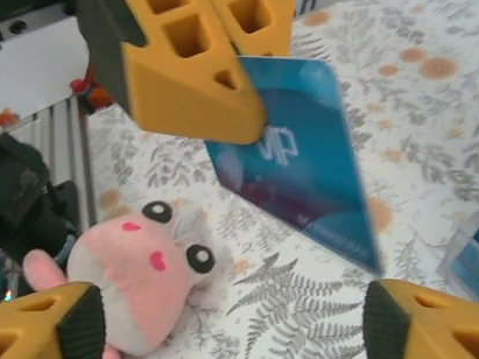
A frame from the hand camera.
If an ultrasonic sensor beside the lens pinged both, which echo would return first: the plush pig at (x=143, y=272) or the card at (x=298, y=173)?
The card.

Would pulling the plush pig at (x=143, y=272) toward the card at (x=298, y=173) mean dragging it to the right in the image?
Yes.

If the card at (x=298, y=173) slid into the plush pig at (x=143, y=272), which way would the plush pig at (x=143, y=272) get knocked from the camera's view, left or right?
Left.

